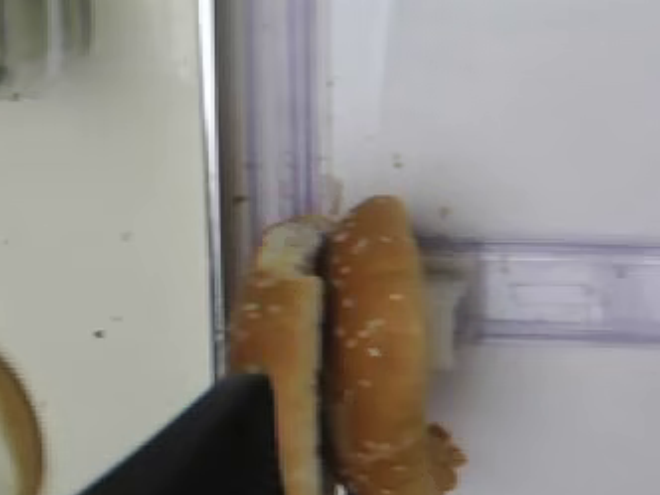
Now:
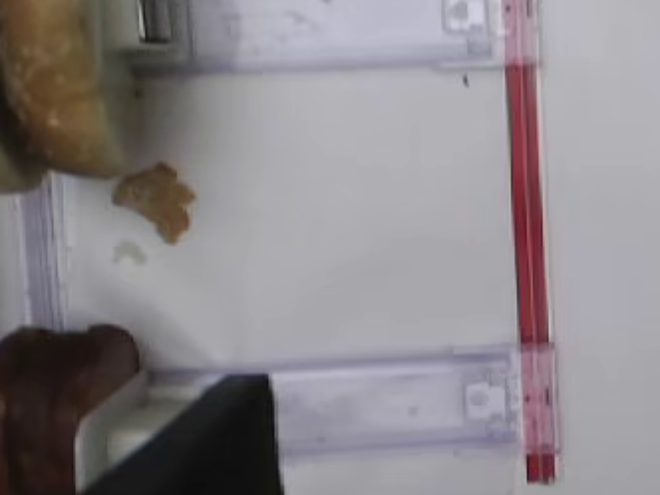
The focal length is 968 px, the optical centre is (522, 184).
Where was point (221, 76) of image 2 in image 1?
[504, 344]
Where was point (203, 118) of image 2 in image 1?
[480, 382]
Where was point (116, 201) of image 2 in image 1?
hidden
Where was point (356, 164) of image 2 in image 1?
[632, 441]
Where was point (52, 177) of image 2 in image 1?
hidden
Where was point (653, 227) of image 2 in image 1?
out of view
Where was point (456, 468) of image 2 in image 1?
out of view
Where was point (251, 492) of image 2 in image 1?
on the gripper
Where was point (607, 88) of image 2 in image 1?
out of view
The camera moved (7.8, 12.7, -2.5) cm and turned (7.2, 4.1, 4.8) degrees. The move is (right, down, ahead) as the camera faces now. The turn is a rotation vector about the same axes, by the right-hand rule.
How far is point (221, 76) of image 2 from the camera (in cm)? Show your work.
Same point in image 1: (504, 344)
Lens distortion: small
Corrected for the turn = (504, 344) rotated by (-7.2, -4.1, -4.8) degrees = (452, 477)
Disparity in y = 477 - 76 = 401 px
Pixels from centre = 477 - 184 = 293 px
Depth = (focal length · move down - pixels from centre · move ahead) / disparity = (968 · 12.7 - 293 · (-2.5)) / 401 = (12293.6 - (-732.5)) / 401 = 13026.1 / 401 = 32.5 cm
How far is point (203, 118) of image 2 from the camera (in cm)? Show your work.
Same point in image 1: (480, 382)
Lens distortion: small
Corrected for the turn = (480, 382) rotated by (-7.2, -4.1, -4.8) degrees = (430, 520)
Disparity in y = 520 - 118 = 402 px
Pixels from centre = 520 - 184 = 336 px
Depth = (focal length · move down - pixels from centre · move ahead) / disparity = (968 · 12.7 - 336 · (-2.5)) / 402 = (12293.6 - (-840)) / 402 = 13133.6 / 402 = 32.7 cm
